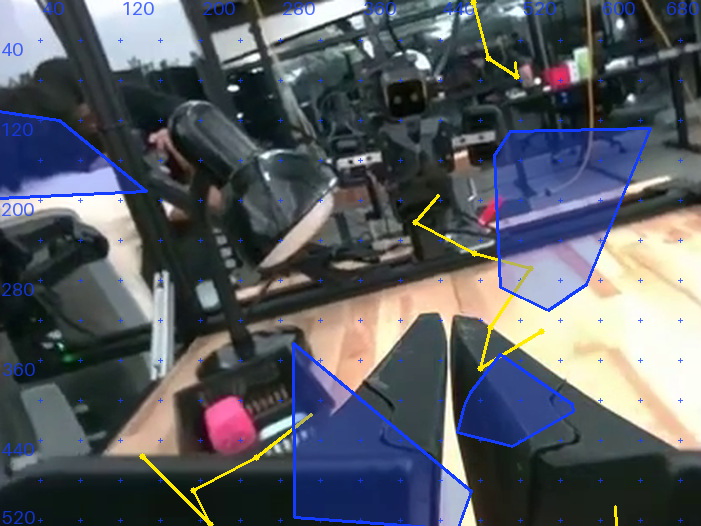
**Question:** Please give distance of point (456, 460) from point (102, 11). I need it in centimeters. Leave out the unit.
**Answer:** 436

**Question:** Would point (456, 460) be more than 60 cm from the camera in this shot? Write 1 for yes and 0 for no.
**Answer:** 0

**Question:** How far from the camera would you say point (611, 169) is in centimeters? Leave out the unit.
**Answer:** 411

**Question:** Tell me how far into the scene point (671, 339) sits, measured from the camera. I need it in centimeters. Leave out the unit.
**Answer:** 43

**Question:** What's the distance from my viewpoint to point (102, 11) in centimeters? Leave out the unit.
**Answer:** 391

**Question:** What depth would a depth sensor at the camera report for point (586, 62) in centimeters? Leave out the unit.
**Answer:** 385

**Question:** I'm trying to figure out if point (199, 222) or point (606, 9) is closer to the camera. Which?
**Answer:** point (199, 222)

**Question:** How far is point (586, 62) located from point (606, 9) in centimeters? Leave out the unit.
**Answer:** 64

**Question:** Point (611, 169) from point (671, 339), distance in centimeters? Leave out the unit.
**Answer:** 416

